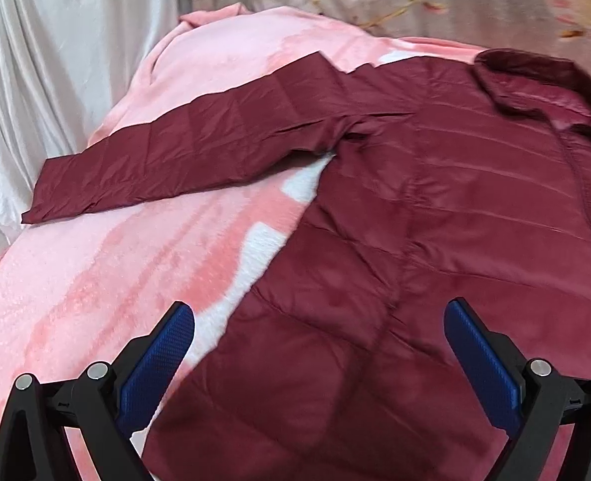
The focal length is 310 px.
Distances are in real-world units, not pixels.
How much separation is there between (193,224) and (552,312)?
0.891 feet

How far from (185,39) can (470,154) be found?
1.618 ft

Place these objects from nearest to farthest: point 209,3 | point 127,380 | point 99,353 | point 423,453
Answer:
1. point 127,380
2. point 423,453
3. point 99,353
4. point 209,3

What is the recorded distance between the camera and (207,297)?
0.201 meters

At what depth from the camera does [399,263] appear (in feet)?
0.605

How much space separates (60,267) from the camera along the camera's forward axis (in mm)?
235

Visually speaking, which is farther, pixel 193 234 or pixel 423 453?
pixel 193 234

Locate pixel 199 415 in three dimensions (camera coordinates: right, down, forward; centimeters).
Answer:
(-5.0, 8.8, 13.3)

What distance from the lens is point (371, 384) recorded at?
0.137 meters

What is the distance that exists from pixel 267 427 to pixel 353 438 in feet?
0.132

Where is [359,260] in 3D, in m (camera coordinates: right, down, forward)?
(0.039, 0.013, 0.185)

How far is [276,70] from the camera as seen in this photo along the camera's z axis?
1.145 ft

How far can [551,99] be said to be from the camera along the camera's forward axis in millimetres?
280

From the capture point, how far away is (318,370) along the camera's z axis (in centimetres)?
14.5

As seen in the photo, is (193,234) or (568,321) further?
(193,234)

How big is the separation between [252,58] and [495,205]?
1.172 feet

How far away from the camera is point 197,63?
0.392m

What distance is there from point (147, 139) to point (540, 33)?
2.084ft

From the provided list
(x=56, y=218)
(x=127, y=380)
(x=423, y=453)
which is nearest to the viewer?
(x=127, y=380)

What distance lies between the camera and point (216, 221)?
246 mm

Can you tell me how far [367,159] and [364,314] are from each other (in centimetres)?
14.1

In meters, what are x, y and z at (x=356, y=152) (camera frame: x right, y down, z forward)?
(0.053, -0.076, 0.256)

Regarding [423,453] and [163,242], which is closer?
[423,453]
